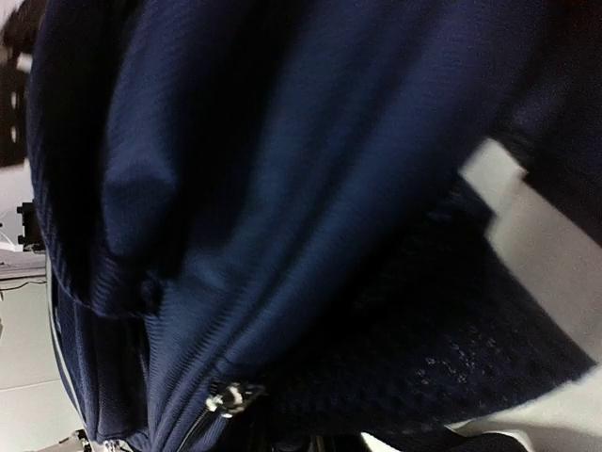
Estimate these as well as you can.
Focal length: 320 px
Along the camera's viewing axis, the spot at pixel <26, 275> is 619 mm out.
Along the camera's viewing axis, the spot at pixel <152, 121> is 61 mm out.
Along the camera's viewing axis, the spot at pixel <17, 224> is 370 mm out.
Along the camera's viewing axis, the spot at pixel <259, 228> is 71 mm out.
